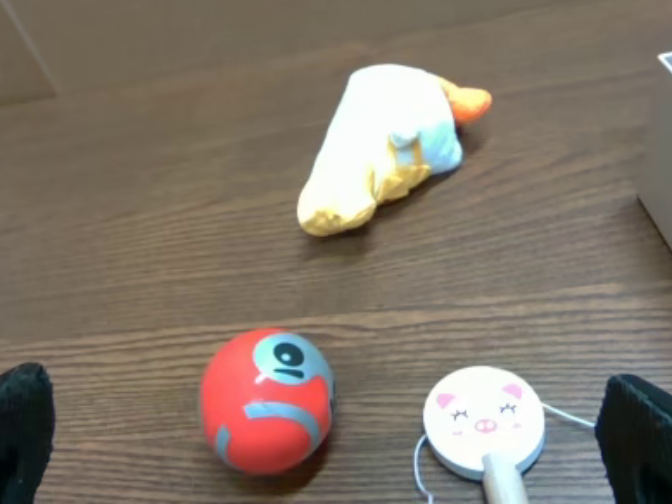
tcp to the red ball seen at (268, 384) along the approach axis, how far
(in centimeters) 9 centimeters
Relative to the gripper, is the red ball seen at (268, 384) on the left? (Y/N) Y
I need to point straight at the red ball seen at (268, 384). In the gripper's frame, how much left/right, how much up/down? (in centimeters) 2 centimeters to the left, then 9 centimeters down
